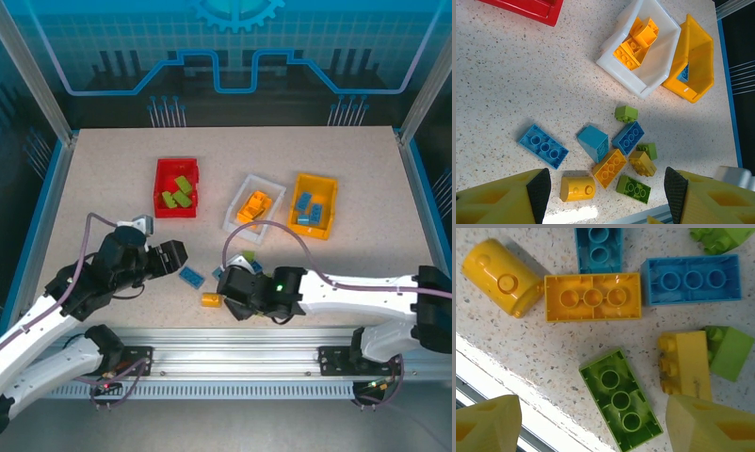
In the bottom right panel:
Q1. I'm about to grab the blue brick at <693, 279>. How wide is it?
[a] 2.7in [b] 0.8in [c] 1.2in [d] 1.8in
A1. c

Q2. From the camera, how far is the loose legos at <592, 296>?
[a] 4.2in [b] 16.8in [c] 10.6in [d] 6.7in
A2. d

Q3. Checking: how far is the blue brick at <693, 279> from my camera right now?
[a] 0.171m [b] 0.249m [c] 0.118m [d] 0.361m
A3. a

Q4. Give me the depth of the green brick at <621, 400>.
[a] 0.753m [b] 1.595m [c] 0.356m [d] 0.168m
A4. d

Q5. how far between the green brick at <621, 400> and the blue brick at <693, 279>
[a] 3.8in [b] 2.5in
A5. a

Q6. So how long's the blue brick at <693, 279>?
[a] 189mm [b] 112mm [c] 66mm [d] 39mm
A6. c

